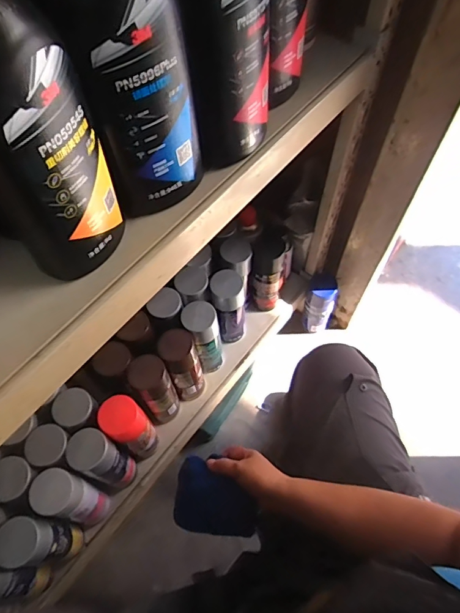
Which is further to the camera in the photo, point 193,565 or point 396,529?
point 193,565

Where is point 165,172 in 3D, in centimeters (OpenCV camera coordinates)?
(-5.8, -12.0, 38.1)

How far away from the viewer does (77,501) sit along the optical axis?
647mm

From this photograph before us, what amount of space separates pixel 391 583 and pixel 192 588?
1.014 feet

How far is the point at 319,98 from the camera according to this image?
49.8cm

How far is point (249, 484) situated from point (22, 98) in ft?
1.564

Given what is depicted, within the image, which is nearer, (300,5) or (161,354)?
(300,5)

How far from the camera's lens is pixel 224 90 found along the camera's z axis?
1.221 ft

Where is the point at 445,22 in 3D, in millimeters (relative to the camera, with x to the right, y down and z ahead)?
(247, -326, 491)

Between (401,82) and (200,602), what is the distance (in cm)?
70.6

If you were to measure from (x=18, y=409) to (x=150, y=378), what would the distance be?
353mm

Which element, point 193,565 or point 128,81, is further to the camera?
point 193,565

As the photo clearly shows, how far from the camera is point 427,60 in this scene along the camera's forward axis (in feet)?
1.726

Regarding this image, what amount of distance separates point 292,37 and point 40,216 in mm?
316

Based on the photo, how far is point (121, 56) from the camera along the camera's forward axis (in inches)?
11.35

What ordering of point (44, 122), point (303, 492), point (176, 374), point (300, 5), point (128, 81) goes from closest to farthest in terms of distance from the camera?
1. point (44, 122)
2. point (128, 81)
3. point (300, 5)
4. point (303, 492)
5. point (176, 374)

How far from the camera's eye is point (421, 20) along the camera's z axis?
1.663ft

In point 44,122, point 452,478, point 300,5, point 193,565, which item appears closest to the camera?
point 44,122

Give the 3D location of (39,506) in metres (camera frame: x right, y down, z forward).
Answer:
(-0.272, 0.286, 0.611)

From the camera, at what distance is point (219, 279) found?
30.51 inches

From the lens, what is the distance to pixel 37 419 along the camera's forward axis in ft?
2.177

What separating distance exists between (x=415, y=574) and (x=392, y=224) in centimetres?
58.8

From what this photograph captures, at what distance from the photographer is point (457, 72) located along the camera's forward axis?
520mm
